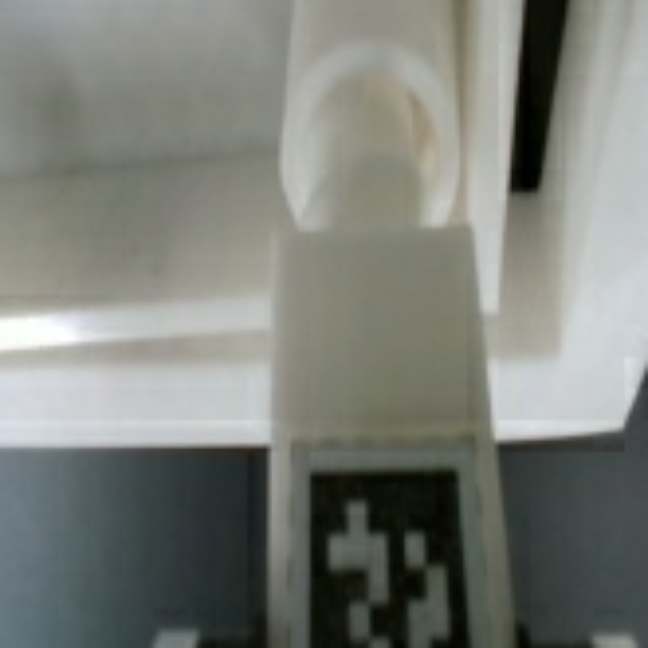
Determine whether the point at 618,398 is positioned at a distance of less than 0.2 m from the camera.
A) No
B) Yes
B) Yes
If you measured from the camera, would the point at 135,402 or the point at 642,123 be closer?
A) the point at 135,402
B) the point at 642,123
B) the point at 642,123
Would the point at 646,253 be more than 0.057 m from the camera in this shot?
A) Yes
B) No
A) Yes
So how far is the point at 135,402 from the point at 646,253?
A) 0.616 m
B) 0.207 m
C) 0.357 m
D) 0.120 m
D) 0.120 m
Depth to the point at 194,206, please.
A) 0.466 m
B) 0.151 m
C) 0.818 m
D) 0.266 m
B) 0.151 m
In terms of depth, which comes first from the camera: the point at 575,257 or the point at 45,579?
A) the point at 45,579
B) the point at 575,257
B) the point at 575,257
